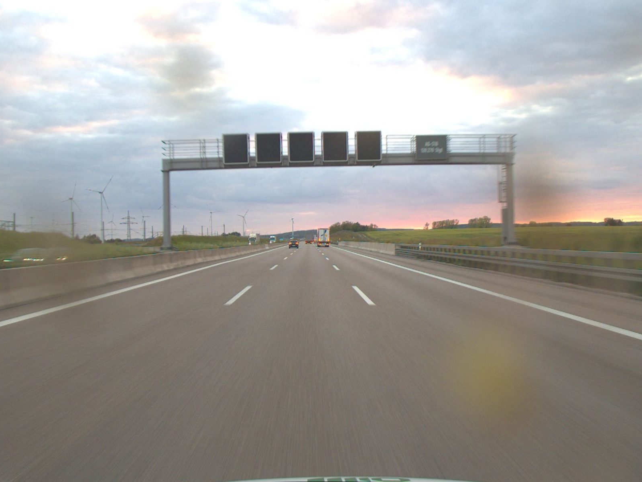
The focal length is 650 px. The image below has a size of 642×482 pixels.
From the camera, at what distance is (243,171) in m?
36.4

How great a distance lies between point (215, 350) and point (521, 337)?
5.14m

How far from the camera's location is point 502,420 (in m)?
5.85

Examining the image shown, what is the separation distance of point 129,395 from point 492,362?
4.80 m

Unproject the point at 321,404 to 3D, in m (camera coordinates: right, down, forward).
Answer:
(0.00, 1.55, 6.47)

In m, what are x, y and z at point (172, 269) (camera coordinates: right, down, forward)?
(-7.38, 1.33, 32.22)

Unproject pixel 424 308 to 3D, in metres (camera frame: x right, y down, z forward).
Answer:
(2.55, 1.58, 15.91)

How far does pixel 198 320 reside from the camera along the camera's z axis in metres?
13.5

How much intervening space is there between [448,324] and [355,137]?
24093 mm

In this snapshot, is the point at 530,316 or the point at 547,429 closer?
the point at 547,429

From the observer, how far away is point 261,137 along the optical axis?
118 feet

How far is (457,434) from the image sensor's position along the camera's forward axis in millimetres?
5456

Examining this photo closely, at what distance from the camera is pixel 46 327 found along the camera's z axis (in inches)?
489

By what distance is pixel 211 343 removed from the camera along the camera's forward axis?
34.1 ft

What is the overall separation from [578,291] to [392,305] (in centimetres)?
778

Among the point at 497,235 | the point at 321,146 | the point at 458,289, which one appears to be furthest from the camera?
the point at 497,235

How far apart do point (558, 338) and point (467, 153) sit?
27.8 meters

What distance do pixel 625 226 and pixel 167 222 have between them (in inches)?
917

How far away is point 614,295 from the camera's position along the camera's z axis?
61.9 ft

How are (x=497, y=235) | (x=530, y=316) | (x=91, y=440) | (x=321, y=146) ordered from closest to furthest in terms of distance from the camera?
1. (x=91, y=440)
2. (x=530, y=316)
3. (x=321, y=146)
4. (x=497, y=235)

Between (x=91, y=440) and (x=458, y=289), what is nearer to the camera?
(x=91, y=440)

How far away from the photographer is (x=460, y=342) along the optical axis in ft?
34.6

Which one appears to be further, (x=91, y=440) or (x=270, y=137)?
(x=270, y=137)
